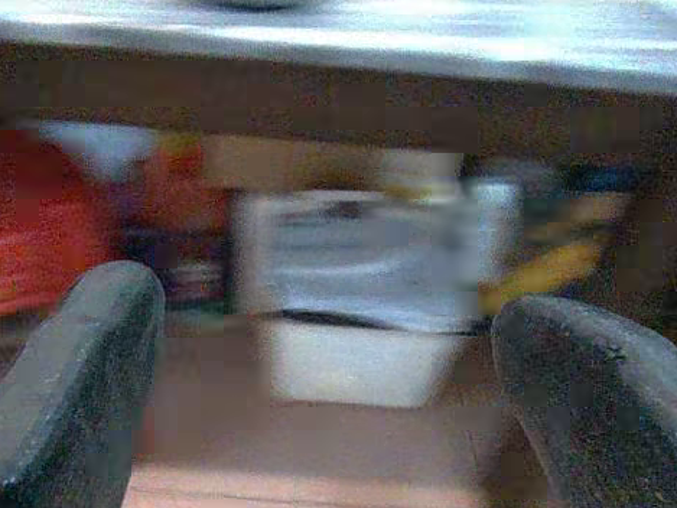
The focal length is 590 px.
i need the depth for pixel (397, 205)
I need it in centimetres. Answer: 110.5 cm
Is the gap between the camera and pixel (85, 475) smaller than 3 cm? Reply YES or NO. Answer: NO
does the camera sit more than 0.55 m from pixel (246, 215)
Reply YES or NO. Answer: YES
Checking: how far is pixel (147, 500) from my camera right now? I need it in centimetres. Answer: 88.0 cm
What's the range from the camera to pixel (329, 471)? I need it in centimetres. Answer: 95.7 cm
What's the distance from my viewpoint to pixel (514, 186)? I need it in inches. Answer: 44.1 in
